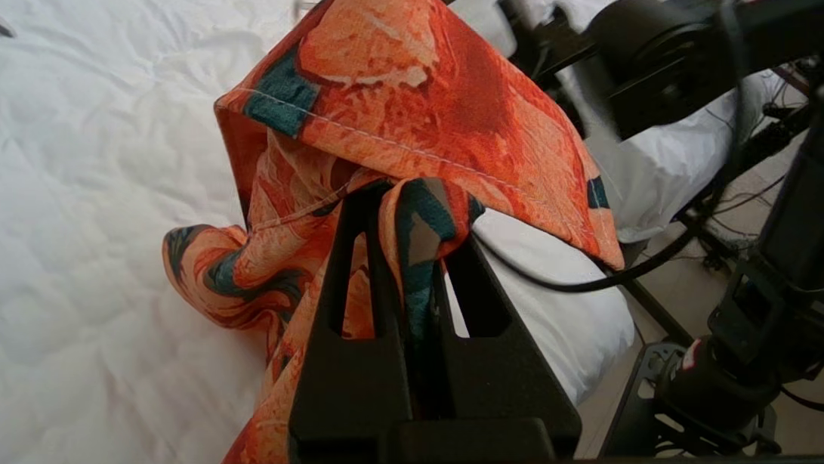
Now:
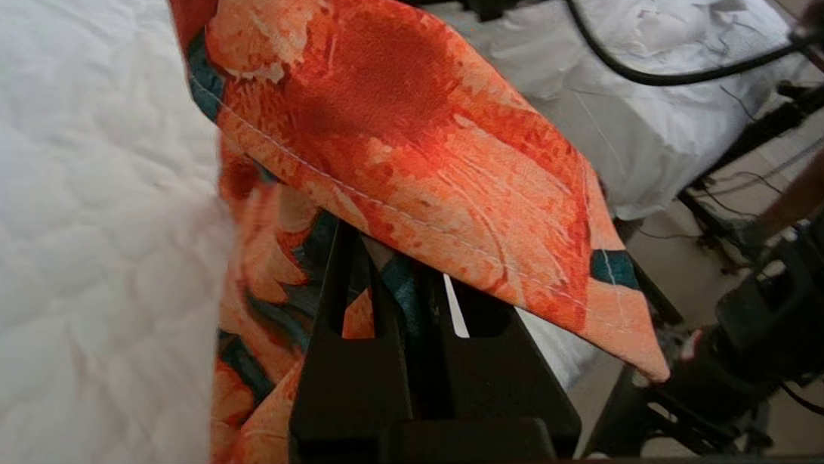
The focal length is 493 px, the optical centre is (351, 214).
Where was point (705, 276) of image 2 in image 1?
[713, 298]
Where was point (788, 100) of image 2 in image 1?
[774, 121]
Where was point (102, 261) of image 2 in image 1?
[128, 291]
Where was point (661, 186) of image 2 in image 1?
[659, 208]
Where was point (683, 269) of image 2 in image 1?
[690, 291]
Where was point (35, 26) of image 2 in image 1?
[64, 80]
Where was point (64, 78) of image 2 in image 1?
[91, 125]
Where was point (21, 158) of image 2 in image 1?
[53, 198]
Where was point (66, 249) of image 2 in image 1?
[96, 280]
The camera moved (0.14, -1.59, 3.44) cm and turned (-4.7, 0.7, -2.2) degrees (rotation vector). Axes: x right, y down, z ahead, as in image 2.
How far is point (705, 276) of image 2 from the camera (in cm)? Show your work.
Same point in image 1: (713, 298)
Lens distortion: small
Without the rotation = (713, 298) rotated by (4.7, -0.7, 2.2) degrees = (697, 270)
Disparity in x = 697 - 705 = -8 px, too small to triangulate
Depth ≈ 147.4 cm
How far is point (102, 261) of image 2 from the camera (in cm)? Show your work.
Same point in image 1: (128, 291)
Lens distortion: small
Without the rotation = (128, 291) rotated by (4.7, -0.7, 2.2) degrees = (121, 242)
Disparity in x = 121 - 102 = 19 px
Pixels from centre = 121 - 351 = -230 px
Depth = (focal length × move right - pixels from centre × move ahead) / disparity = (493 × 0.14 - (-230) × 3.44) / 19 = (69.02 - (-791.2)) / 19 = 860.22 / 19 = 45.3 cm
